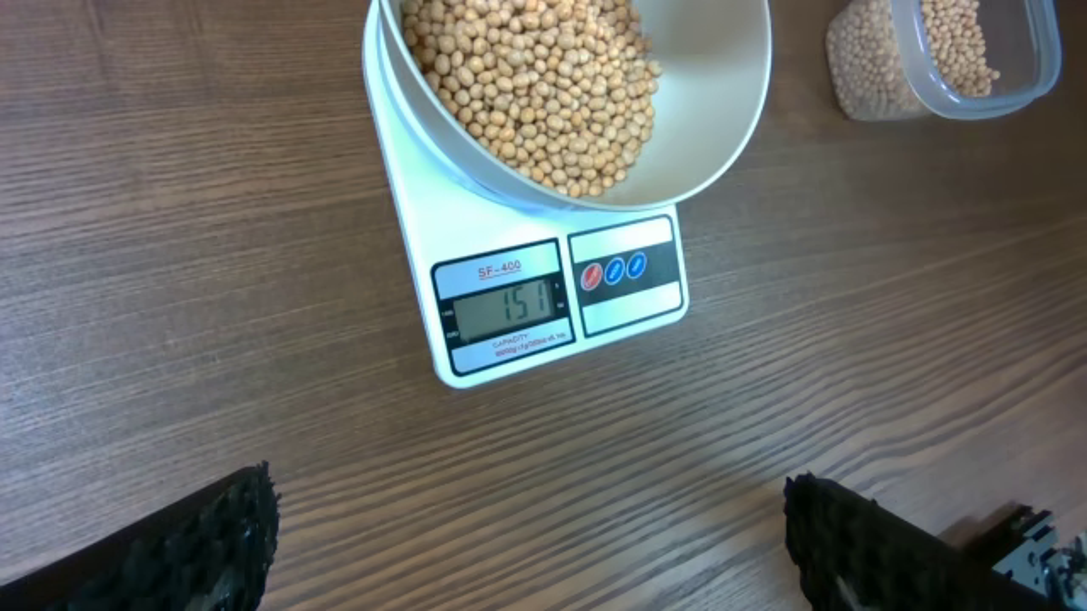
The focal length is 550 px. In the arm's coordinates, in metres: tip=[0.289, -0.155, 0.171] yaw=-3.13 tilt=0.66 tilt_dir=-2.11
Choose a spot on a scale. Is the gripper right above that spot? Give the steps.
Scale: at (549, 280)
Spot straight below the gripper: (397, 406)
Gap right in the image ≈ 0.071 m
Gap up in the image ≈ 0.063 m
Image right, in the arm's axes = (cos(yaw), sin(yaw)) = (cos(-3.13), sin(-3.13)) = (-1.000, -0.012)
Image up, in the arm's axes = (-sin(yaw), cos(yaw)) = (0.012, -1.000)
Move = gap right · image right + gap up · image up = 0.071 · (-1.000, -0.012) + 0.063 · (0.012, -1.000) = (-0.070, -0.064) m
Goal = tip + move = (0.289, -0.155) + (-0.070, -0.064) = (0.219, -0.219) m
Distance to move = √((-0.070)² + (-0.064)²) = 0.095 m
Lined up (within 0.02 m)? 0.095 ≥ 0.02, so no
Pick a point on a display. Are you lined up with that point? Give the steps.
Display: at (500, 311)
Spot straight below the gripper: (397, 406)
Gap right in the image ≈ 0.046 m
Gap up in the image ≈ 0.047 m
Image right, in the arm's axes = (cos(yaw), sin(yaw)) = (cos(-3.13), sin(-3.13)) = (-1.000, -0.012)
Image up, in the arm's axes = (-sin(yaw), cos(yaw)) = (0.012, -1.000)
Move = gap right · image right + gap up · image up = 0.046 · (-1.000, -0.012) + 0.047 · (0.012, -1.000) = (-0.045, -0.048) m
Goal = tip + move = (0.289, -0.155) + (-0.045, -0.048) = (0.244, -0.203) m
Distance to move = √((-0.045)² + (-0.048)²) = 0.066 m
Lined up (within 0.02 m)? 0.066 ≥ 0.02, so no
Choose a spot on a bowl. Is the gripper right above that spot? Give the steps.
Bowl: at (710, 33)
Spot straight below the gripper: (397, 406)
Gap right in the image ≈ 0.126 m
Gap up in the image ≈ 0.177 m
Image right, in the arm's axes = (cos(yaw), sin(yaw)) = (cos(-3.13), sin(-3.13)) = (-1.000, -0.012)
Image up, in the arm's axes = (-sin(yaw), cos(yaw)) = (0.012, -1.000)
Move = gap right · image right + gap up · image up = 0.126 · (-1.000, -0.012) + 0.177 · (0.012, -1.000) = (-0.124, -0.179) m
Goal = tip + move = (0.289, -0.155) + (-0.124, -0.179) = (0.165, -0.334) m
Distance to move = √((-0.124)² + (-0.179)²) = 0.218 m
Lined up (within 0.02 m)? 0.218 ≥ 0.02, so no
